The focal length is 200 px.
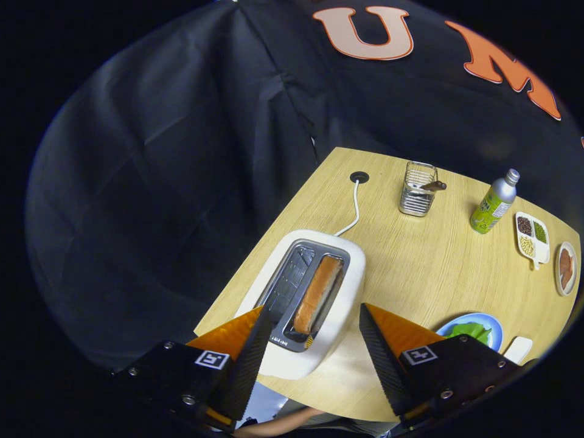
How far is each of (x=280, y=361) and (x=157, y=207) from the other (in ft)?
1.969

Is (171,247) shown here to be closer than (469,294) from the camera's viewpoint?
No

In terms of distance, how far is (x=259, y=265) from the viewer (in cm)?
45.0

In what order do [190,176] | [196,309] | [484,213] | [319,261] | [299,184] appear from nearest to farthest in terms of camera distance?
[319,261], [484,213], [190,176], [196,309], [299,184]

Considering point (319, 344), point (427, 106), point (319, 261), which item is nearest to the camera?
point (319, 344)

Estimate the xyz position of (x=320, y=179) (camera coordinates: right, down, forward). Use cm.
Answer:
(8.5, -13.6, 58.4)

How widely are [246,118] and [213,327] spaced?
77.9cm

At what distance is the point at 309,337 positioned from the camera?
180mm

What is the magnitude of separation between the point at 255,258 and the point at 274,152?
550mm

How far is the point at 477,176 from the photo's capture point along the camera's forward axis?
44.8 centimetres

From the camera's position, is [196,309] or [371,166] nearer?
[371,166]

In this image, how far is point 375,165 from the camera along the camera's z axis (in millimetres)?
561

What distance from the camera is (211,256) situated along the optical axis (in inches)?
30.05

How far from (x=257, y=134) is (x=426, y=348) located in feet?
2.753

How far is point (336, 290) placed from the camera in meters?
0.207

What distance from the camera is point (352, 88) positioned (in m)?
0.550

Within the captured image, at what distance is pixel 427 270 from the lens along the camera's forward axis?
12.60 inches

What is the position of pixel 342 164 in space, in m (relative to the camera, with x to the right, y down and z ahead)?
(0.157, -0.203, 0.605)

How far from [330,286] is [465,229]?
38.9cm

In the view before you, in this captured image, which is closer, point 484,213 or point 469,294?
point 469,294

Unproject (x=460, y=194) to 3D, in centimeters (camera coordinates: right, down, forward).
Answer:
(45.4, -8.3, 39.6)

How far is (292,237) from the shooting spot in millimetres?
273

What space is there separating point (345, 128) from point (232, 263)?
0.855 metres
